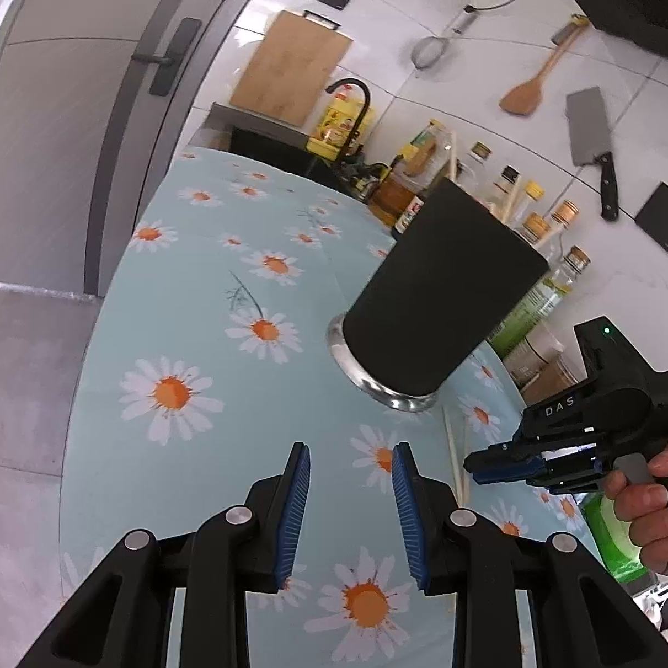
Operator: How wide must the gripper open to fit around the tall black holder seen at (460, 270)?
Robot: Approx. 96 millimetres
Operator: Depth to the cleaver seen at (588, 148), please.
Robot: Approx. 374 millimetres
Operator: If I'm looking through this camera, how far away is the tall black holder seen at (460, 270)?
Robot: Approx. 208 millimetres
